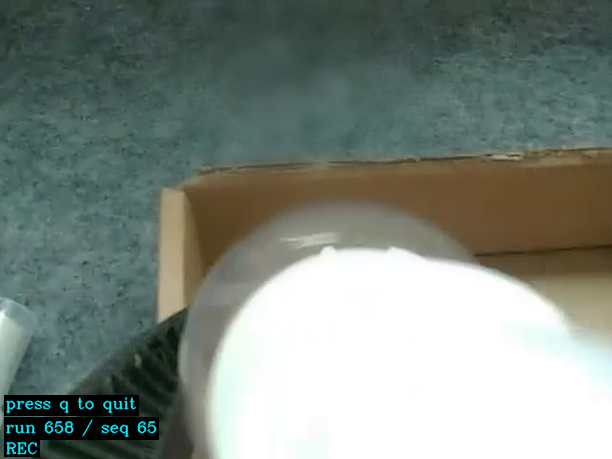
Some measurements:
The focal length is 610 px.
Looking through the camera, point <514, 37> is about 9.8 inches away.
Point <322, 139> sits 8.3 inches from the camera.
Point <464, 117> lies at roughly 8.7 inches from the camera.
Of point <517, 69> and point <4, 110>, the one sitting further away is point <517, 69>.
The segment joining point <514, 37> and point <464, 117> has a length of 2.1 inches.
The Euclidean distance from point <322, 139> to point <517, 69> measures 3.4 inches.
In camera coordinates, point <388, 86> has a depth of 8.9 inches.
